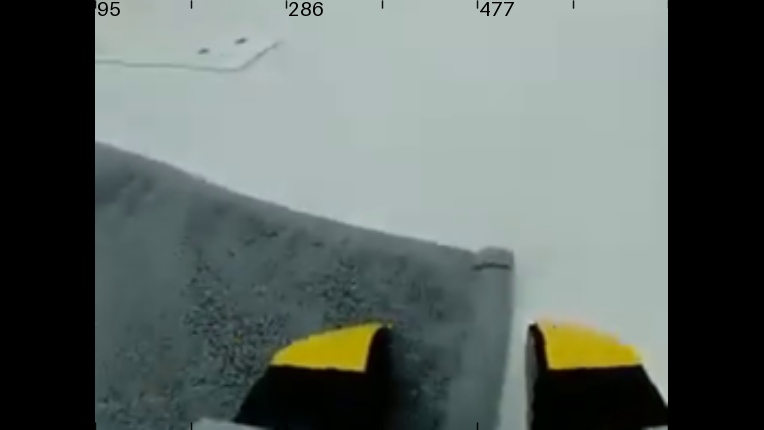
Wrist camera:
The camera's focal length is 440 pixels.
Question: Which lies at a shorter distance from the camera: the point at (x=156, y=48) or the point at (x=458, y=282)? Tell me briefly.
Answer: the point at (x=458, y=282)

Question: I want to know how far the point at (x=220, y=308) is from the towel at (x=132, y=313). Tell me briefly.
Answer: Just about 4.2 centimetres.

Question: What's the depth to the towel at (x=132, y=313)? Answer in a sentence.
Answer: I'd say 15.3 centimetres.

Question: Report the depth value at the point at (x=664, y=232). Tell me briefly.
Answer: Somewhere near 14.4 centimetres.

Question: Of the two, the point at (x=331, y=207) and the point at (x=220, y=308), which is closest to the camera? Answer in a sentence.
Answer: The nearer one is the point at (x=220, y=308).

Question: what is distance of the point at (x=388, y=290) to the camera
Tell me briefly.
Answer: 14.6 centimetres from the camera.

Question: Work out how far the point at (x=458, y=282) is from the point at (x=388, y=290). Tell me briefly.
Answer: Close to 2.3 centimetres.

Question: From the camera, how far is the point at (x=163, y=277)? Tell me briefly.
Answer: Roughly 16.4 centimetres from the viewpoint.

